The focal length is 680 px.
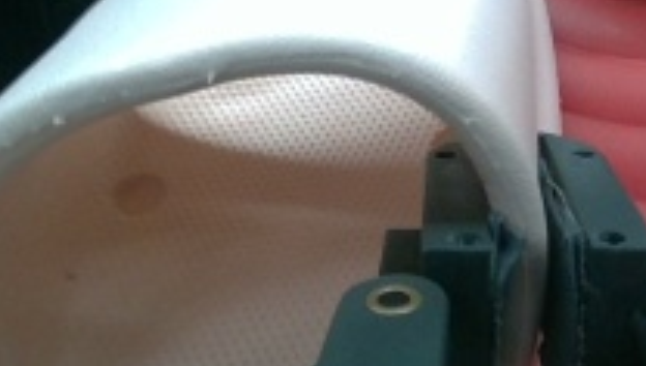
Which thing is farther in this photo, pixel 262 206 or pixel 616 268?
pixel 262 206

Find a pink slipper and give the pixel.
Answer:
(262, 91)

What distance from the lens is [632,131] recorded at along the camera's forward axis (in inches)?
5.89

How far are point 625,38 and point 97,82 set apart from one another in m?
0.127

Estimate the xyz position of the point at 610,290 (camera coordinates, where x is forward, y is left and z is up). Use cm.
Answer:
(7.1, -3.2, -1.2)

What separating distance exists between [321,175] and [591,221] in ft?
0.352

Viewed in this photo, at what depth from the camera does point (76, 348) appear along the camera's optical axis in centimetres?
15.6

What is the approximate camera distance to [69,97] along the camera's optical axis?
9.4 centimetres

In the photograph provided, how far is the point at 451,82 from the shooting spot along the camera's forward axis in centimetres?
8.5

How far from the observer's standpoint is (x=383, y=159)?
17.3 cm

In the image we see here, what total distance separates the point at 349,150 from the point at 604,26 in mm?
74

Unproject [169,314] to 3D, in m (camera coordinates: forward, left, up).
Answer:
(0.167, 0.034, -0.030)

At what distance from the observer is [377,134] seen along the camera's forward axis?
0.573 ft

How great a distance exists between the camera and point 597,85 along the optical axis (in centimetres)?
15.8

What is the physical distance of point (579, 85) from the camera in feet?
0.524

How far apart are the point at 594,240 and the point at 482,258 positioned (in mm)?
13

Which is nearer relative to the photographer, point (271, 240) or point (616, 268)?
point (616, 268)
